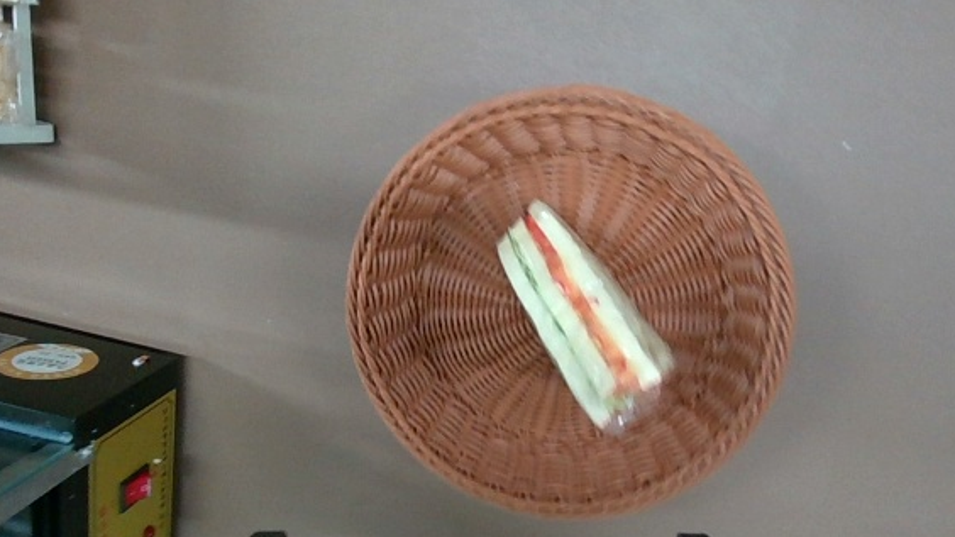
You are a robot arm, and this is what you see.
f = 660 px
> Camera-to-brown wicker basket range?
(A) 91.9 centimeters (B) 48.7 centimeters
B
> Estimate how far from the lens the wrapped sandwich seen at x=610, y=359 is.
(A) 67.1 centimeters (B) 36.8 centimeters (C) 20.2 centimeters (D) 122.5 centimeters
B
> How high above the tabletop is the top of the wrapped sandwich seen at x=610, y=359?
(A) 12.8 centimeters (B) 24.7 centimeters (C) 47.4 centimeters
A
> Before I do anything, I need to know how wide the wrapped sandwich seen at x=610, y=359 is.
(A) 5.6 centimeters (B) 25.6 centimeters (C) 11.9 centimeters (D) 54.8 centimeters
A
